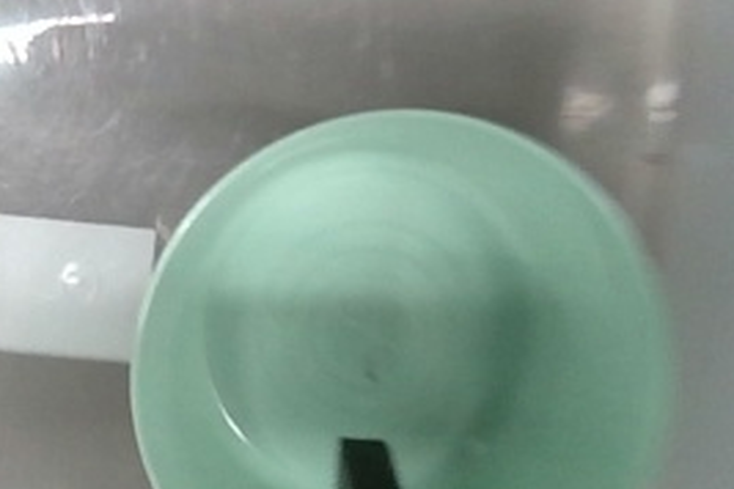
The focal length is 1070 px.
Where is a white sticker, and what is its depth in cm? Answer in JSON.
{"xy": [61, 284], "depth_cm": 27.7}
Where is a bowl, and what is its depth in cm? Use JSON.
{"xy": [408, 366], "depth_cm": 28.2}
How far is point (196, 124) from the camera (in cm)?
27.5
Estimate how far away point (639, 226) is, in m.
0.28
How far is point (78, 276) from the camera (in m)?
0.28
